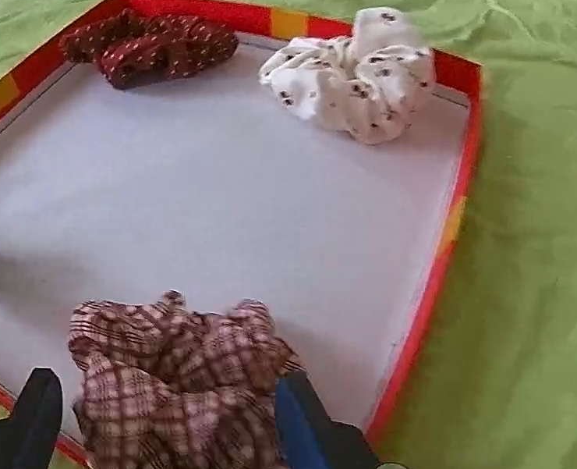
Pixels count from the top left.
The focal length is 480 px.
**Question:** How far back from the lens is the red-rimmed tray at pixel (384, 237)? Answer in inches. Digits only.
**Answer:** 8.1

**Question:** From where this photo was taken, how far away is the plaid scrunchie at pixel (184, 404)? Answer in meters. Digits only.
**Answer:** 0.127

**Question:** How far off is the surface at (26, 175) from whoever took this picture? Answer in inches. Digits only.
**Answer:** 9.1

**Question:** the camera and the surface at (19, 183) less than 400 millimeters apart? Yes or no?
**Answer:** yes

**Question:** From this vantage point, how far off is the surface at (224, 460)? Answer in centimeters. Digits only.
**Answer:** 12.2

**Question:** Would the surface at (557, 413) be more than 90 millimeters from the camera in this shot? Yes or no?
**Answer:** yes

